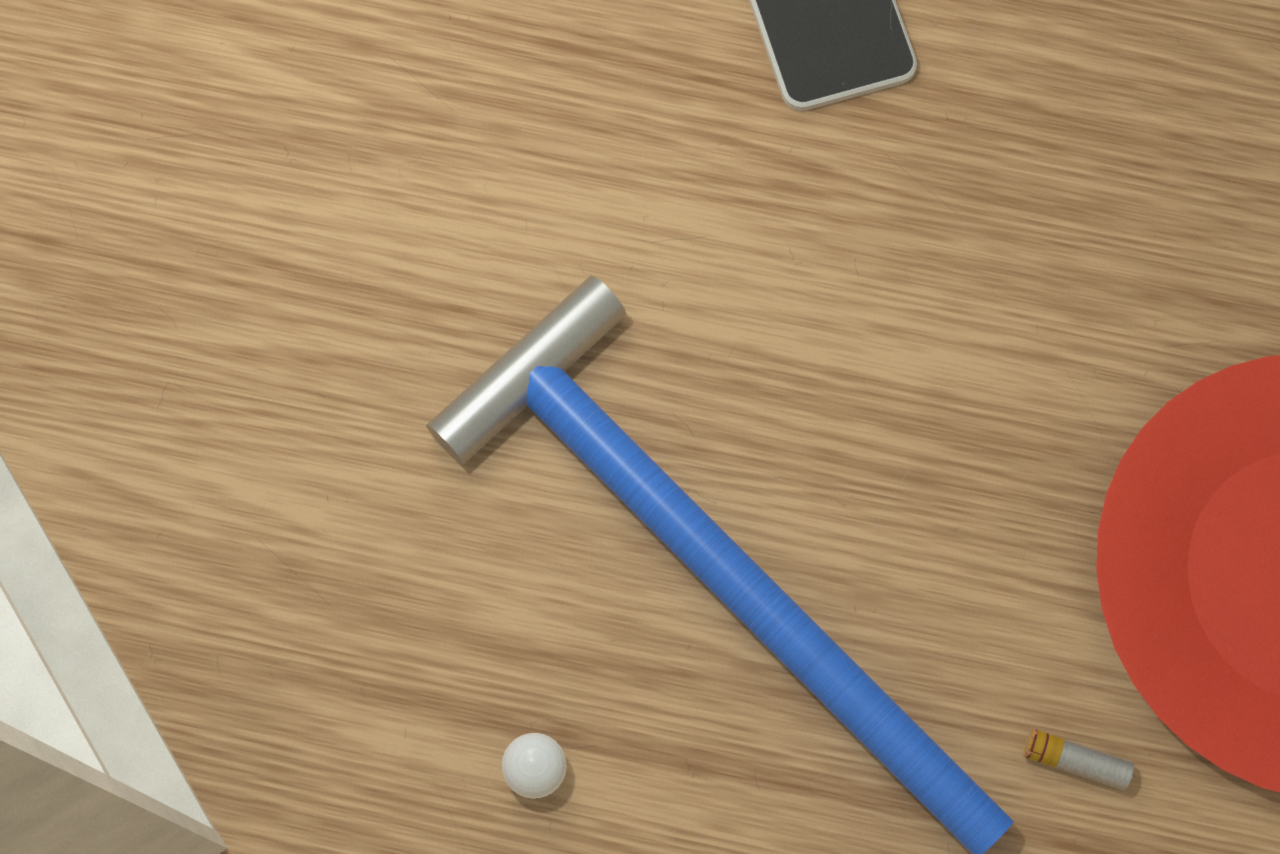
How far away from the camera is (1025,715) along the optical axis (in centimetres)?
105.8

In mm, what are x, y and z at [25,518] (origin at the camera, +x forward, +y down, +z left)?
(1065, 44, 296)

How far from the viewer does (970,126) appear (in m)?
1.137

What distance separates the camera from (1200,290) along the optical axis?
1.116 m

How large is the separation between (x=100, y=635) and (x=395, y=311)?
213 millimetres

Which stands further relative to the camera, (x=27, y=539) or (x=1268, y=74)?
(x=1268, y=74)

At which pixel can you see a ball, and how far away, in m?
(534, 765), 1.018 m

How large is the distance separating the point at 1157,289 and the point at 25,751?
0.653 metres

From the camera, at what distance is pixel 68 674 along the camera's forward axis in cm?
104.6

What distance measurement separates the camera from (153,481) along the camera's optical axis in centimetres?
108.0

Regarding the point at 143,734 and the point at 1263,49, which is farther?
the point at 1263,49

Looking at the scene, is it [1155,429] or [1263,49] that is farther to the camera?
[1263,49]

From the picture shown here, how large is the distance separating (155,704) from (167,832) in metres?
0.146

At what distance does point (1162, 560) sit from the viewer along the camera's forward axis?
107.0cm

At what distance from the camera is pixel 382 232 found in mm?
1116

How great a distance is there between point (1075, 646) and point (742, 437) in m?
0.190

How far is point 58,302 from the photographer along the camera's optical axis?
3.620ft

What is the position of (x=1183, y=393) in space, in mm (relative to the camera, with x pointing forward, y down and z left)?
(1085, -16, -267)
